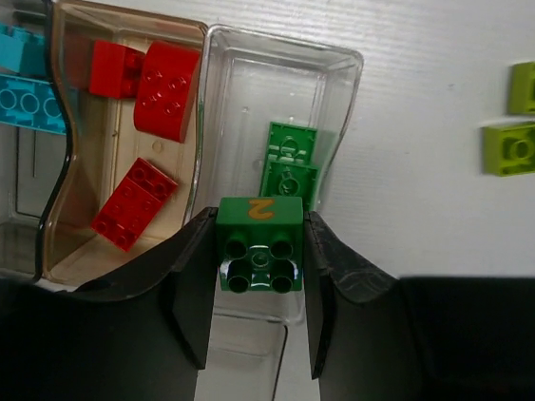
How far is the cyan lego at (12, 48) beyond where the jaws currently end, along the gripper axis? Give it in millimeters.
116
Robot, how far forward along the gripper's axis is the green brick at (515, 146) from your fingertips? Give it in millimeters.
88
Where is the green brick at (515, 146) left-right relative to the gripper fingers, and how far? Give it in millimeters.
right by 162
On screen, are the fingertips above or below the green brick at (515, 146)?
below
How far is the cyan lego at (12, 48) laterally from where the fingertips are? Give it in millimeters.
left by 152
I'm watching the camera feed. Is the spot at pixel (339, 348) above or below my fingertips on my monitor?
below
